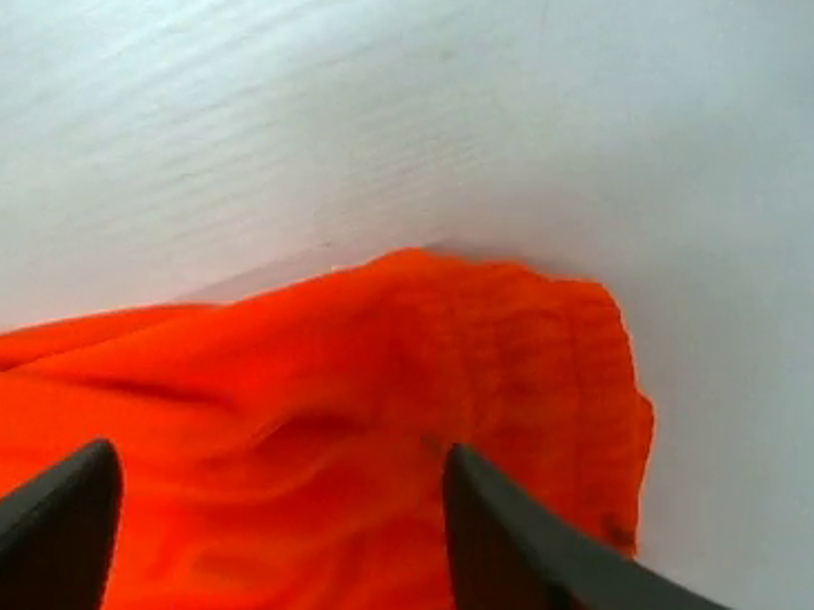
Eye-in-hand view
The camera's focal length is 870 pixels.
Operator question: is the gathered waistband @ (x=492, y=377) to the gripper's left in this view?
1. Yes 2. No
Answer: 2
